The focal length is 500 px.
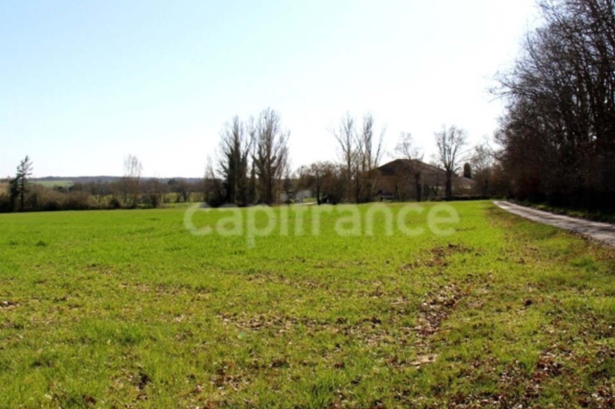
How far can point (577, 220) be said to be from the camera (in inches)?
1003

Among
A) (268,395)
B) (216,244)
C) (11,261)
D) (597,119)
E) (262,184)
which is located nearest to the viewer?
(268,395)

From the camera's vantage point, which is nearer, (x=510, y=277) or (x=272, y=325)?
(x=272, y=325)

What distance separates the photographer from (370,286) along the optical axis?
10.8m

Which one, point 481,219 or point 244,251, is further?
point 481,219

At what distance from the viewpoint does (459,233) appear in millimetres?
22048

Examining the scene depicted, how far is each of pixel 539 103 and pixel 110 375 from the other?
114 feet

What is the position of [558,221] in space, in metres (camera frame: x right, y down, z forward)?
(12.85, 0.85, 25.14)

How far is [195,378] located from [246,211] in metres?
42.3

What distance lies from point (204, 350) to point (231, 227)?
21287mm

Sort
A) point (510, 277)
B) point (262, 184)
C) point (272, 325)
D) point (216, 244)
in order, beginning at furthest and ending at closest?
1. point (262, 184)
2. point (216, 244)
3. point (510, 277)
4. point (272, 325)

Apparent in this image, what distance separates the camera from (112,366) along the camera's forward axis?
6058mm

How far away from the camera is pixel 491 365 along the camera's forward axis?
5.68 m

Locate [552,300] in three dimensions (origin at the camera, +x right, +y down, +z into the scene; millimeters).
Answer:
(4191, 1637, 8495)

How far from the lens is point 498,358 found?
19.3ft

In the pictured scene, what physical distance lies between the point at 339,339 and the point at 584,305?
3.95m

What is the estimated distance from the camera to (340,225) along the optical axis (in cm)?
2745

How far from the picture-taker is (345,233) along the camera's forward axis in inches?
896

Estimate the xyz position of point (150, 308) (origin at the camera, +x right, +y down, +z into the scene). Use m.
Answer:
(-2.81, 1.86, 9.17)

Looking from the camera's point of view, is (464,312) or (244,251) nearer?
(464,312)

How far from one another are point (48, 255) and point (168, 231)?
8855mm

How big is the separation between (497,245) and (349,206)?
35.3 metres

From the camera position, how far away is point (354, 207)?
4850 cm
